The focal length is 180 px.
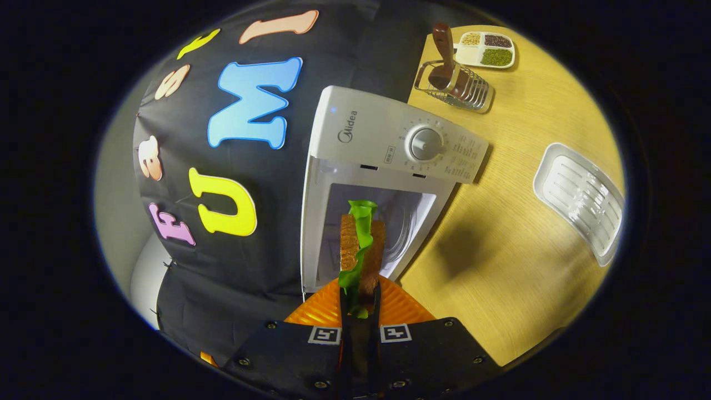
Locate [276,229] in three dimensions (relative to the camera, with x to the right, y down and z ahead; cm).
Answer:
(-31.3, 11.5, 63.3)

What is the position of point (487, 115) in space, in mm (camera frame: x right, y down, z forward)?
(215, -165, 195)

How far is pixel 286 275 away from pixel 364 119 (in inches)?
34.07

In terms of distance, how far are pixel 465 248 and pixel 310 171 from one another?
0.276 meters

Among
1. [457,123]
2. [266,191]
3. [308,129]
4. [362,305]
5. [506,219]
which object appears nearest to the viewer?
[362,305]

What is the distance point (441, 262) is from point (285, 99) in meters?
0.615

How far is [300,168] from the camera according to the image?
52.9 cm

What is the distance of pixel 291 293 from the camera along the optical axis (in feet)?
2.631

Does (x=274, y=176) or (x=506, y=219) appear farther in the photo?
(x=274, y=176)

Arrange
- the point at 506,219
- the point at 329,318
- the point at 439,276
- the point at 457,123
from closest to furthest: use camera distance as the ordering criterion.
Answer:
1. the point at 329,318
2. the point at 506,219
3. the point at 457,123
4. the point at 439,276

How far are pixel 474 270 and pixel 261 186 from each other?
0.630 metres

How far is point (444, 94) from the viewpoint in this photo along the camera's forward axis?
0.701 feet

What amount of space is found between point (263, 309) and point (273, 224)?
612 millimetres

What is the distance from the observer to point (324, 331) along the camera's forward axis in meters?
0.060

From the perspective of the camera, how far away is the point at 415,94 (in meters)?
0.378

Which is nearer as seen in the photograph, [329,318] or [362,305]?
[329,318]

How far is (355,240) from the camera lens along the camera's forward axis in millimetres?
132

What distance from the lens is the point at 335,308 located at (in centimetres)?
8.7

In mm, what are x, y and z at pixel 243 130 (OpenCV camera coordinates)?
(-353, -259, 423)

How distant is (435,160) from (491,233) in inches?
6.24

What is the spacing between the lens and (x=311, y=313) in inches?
3.18

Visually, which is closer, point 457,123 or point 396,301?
point 396,301

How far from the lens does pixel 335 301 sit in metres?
0.095
